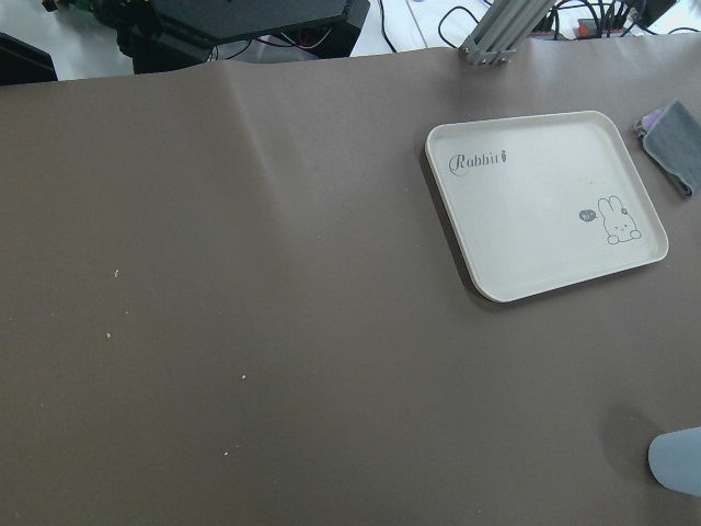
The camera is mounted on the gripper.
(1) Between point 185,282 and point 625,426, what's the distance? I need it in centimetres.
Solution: 49.1 centimetres
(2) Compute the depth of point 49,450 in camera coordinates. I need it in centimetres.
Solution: 39.0 centimetres
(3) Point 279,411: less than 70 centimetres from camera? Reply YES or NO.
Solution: YES
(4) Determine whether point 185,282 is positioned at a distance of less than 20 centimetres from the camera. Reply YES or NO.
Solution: NO
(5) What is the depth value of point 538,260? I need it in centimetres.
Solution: 59.5 centimetres
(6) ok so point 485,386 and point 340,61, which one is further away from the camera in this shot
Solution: Point 340,61
